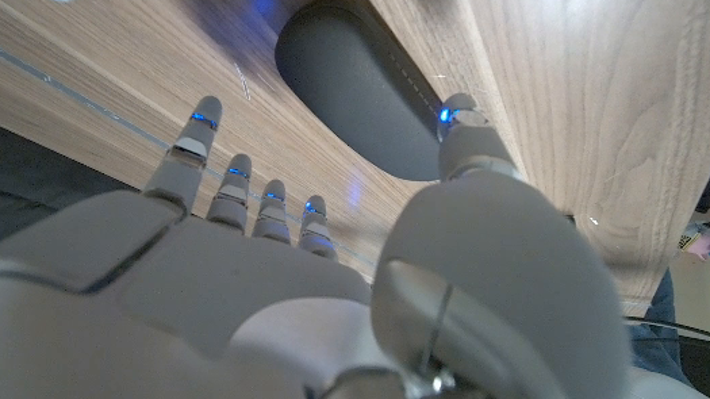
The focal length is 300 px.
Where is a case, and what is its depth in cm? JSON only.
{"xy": [359, 87], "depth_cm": 18.2}
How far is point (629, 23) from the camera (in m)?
0.14
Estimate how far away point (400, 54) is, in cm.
17.1
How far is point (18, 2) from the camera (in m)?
0.21
